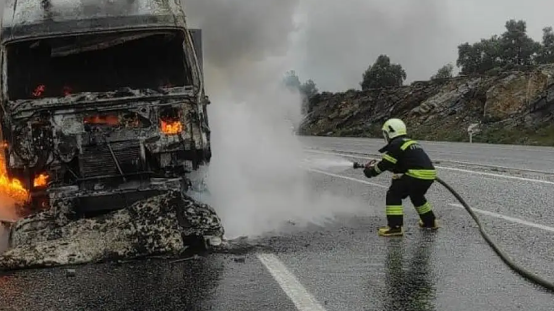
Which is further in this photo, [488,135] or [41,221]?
[488,135]

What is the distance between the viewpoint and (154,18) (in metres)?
7.43

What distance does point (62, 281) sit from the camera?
5141 millimetres

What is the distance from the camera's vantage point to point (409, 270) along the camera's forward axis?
5.35 meters

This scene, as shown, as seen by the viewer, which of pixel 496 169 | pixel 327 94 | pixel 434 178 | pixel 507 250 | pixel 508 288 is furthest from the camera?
pixel 327 94

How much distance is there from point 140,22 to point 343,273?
3.88 meters

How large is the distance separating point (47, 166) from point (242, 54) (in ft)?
21.5

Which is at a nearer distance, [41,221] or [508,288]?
[508,288]

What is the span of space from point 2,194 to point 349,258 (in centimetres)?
421

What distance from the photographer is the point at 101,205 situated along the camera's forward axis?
6293 mm

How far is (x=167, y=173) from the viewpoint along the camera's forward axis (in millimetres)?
6913

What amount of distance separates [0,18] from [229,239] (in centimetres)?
526

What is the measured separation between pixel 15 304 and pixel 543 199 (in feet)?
24.9

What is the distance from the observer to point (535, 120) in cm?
3056

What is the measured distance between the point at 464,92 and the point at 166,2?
109 feet

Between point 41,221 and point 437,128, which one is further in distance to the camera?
point 437,128

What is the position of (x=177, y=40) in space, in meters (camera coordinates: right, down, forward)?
(-1.18, -1.36, 7.57)

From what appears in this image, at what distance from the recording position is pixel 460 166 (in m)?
15.1

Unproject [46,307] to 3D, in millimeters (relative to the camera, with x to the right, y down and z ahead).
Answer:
(-1596, 1053, 4415)

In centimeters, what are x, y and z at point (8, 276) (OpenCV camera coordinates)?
(-228, 103, 541)

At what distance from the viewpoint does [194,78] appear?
7431 millimetres

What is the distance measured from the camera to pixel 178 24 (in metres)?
7.50

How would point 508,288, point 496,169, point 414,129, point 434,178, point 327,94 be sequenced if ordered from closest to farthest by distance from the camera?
point 508,288 < point 434,178 < point 496,169 < point 414,129 < point 327,94
